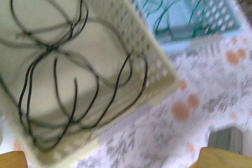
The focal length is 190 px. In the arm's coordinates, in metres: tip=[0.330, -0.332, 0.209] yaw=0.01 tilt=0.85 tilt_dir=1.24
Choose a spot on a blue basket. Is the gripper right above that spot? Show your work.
Blue basket: at (216, 2)
Spot straight below the gripper: (74, 157)
Gap right in the picture ≈ 0.269 m
Gap up in the picture ≈ 0.283 m
Picture right, in the arm's axes = (cos(yaw), sin(yaw)) = (cos(0.01), sin(0.01)) = (1.000, 0.010)
Picture up, in the arm's axes = (-sin(yaw), cos(yaw)) = (-0.010, 1.000)
Move = gap right · picture right + gap up · picture up = 0.269 · (1.000, 0.010) + 0.283 · (-0.010, 1.000) = (0.266, 0.286) m
Target = tip + move = (0.330, -0.332) + (0.266, 0.286) = (0.596, -0.046) m
Length of the move = √(0.266² + 0.286²) = 0.391 m
Lined up (within 0.02 m)? 0.391 ≥ 0.02, so no
